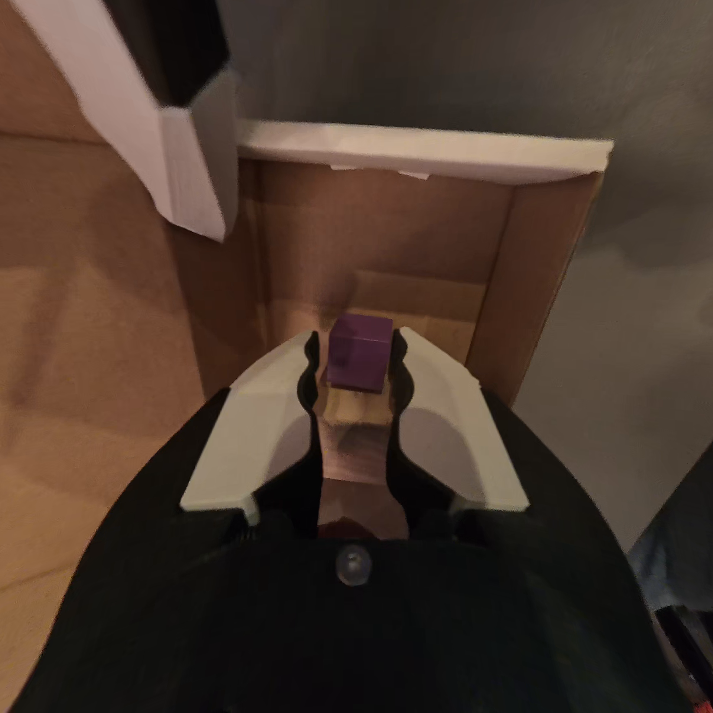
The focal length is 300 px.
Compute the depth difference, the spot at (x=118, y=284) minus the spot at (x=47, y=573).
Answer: -29 millimeters
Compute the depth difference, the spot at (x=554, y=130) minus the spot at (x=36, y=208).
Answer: 33 millimeters
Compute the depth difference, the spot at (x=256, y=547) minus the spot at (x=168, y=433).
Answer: -61 millimeters
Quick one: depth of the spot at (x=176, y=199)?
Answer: 68 millimeters
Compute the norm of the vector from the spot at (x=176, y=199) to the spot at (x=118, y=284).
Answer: 35 millimeters
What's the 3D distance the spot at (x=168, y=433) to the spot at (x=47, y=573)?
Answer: 71 millimeters
